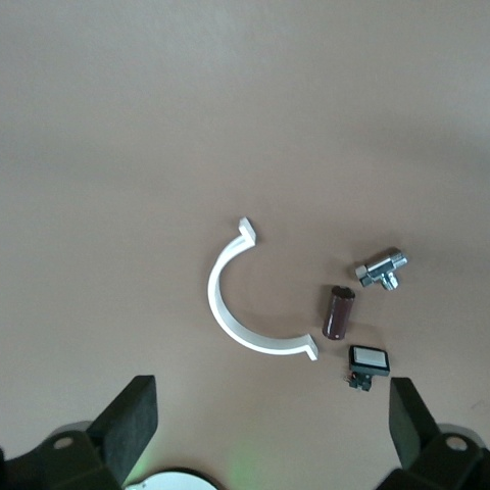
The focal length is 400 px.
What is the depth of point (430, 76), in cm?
38.6
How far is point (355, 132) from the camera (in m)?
0.41
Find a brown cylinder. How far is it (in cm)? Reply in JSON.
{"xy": [339, 311], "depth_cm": 46.9}
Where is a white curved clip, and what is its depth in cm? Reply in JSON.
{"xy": [236, 328], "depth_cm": 49.9}
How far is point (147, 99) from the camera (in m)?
0.41
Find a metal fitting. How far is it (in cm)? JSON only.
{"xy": [383, 267], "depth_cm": 45.1}
